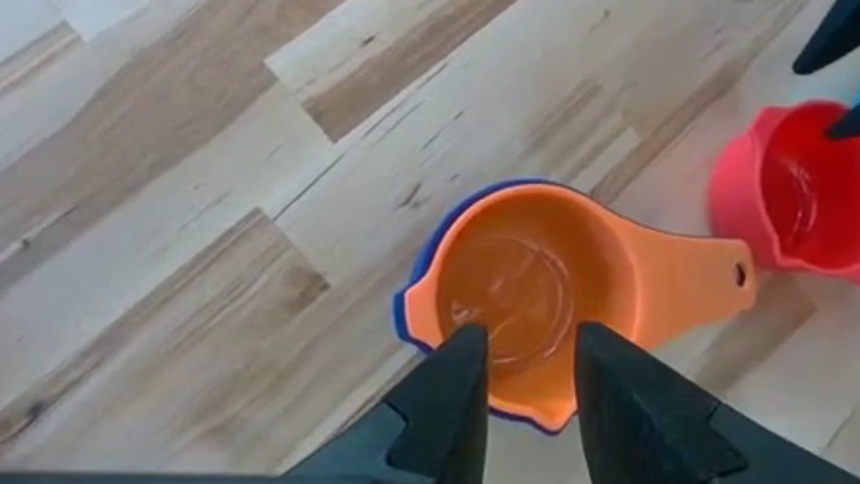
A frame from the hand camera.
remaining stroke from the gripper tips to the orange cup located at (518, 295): 145 mm
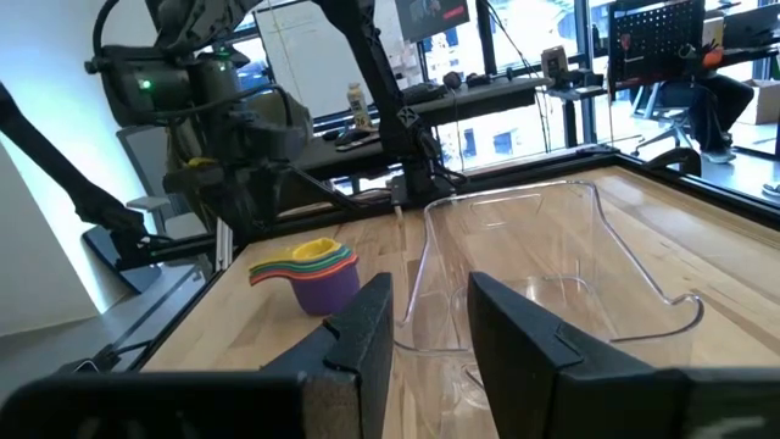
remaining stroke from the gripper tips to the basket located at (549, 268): 314 mm
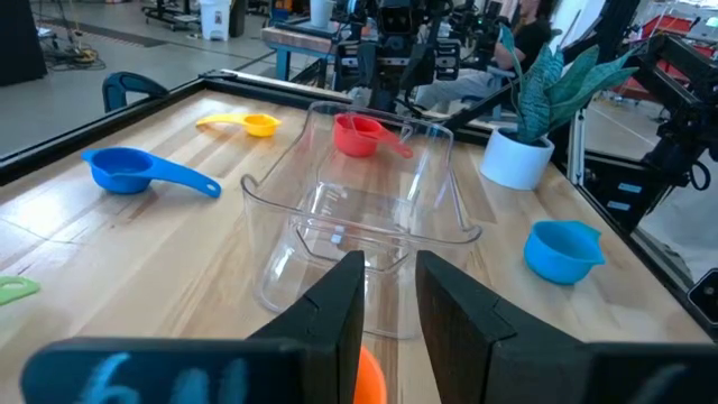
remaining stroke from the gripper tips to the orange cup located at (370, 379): 64 mm
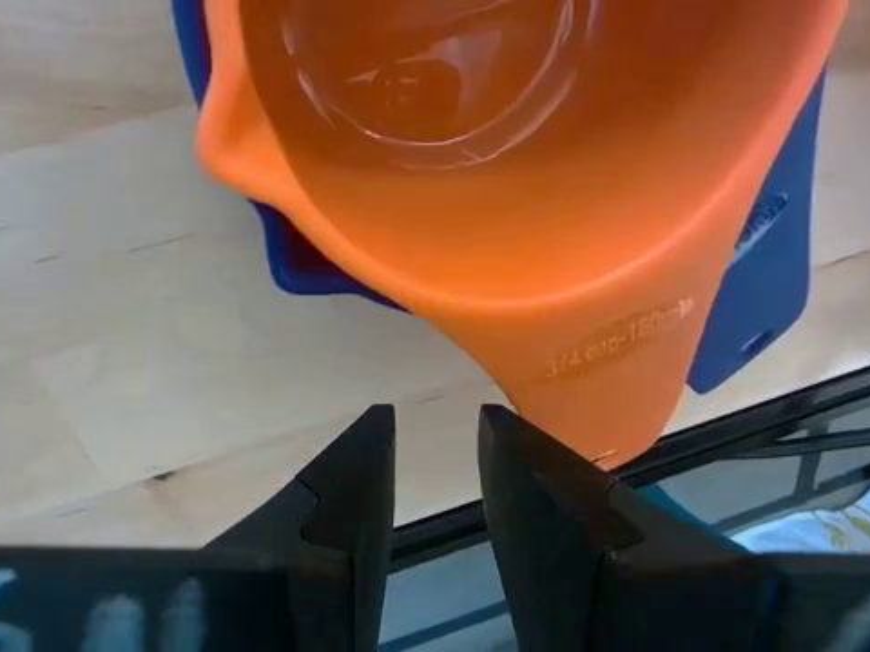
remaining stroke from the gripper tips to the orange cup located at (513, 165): 25 mm
